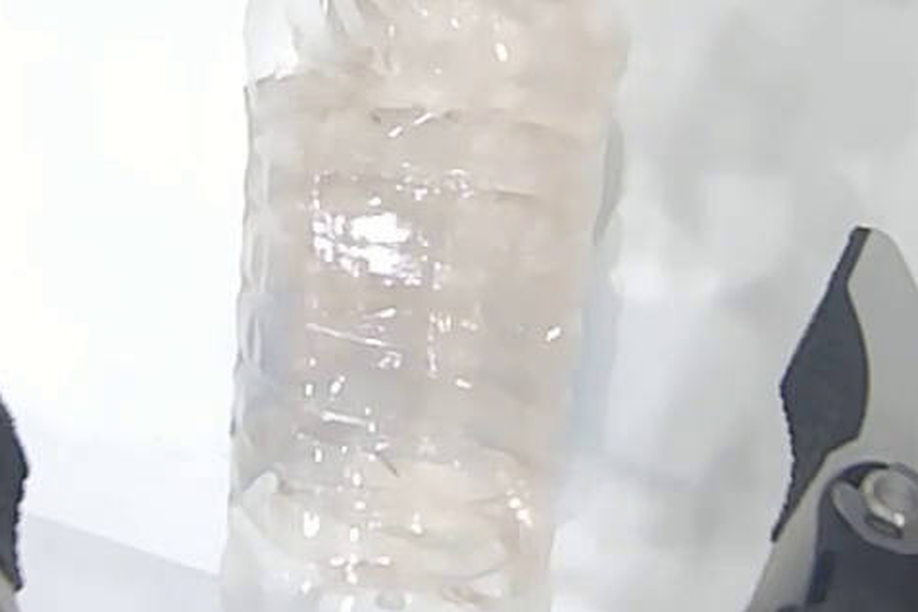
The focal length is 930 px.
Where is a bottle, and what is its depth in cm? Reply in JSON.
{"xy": [433, 47], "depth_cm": 13.9}
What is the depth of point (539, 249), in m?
0.147
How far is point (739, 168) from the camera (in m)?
0.187
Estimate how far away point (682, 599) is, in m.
0.217
